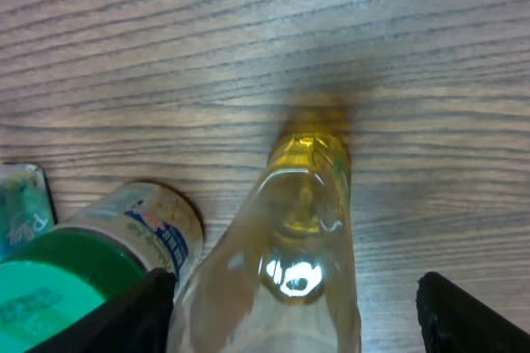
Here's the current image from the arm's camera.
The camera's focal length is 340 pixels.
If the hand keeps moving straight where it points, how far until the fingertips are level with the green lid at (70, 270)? 2.5 centimeters.
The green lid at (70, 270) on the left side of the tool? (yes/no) Yes.
